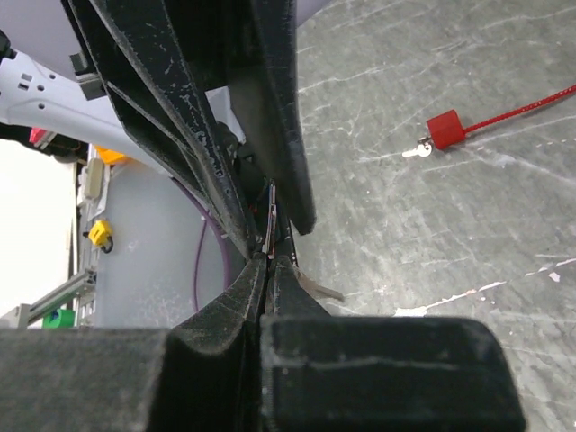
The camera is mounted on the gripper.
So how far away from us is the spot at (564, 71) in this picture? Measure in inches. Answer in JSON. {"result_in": 14.8}
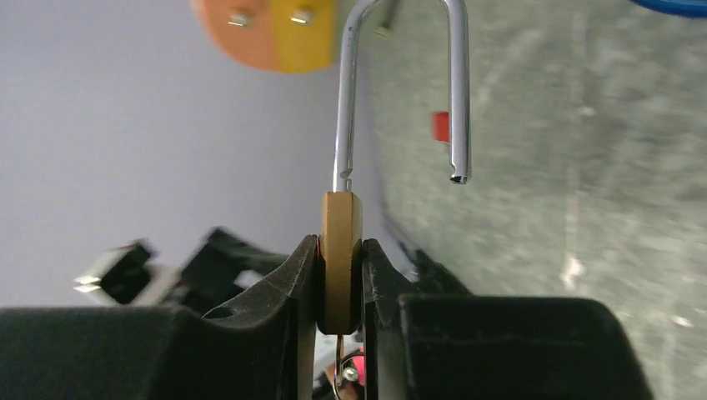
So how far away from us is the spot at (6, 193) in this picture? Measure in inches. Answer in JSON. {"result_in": 24.5}
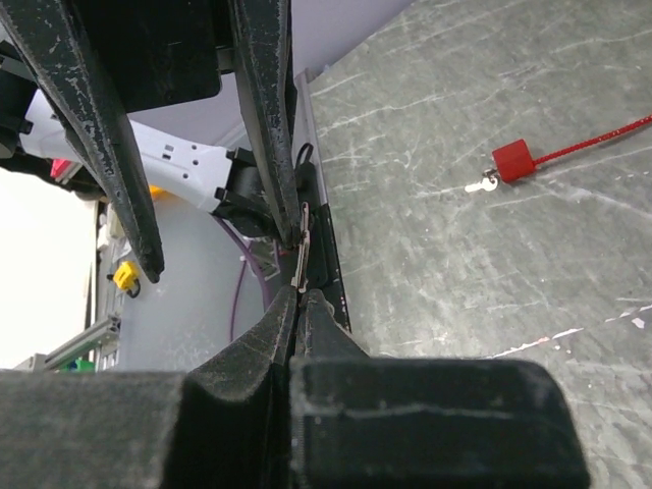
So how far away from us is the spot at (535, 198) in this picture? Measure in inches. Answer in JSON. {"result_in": 16.6}
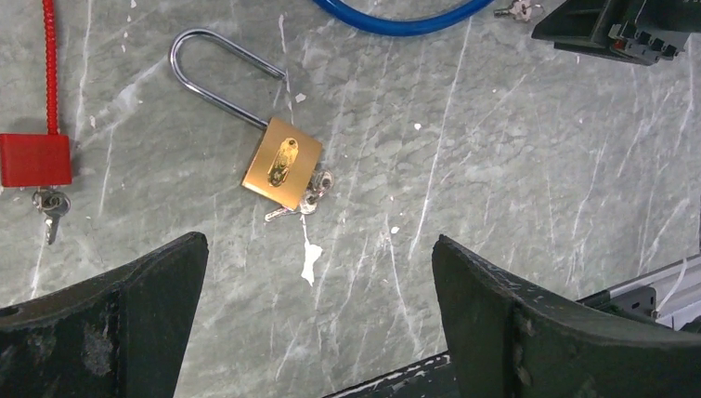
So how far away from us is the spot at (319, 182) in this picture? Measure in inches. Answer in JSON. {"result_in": 12.9}
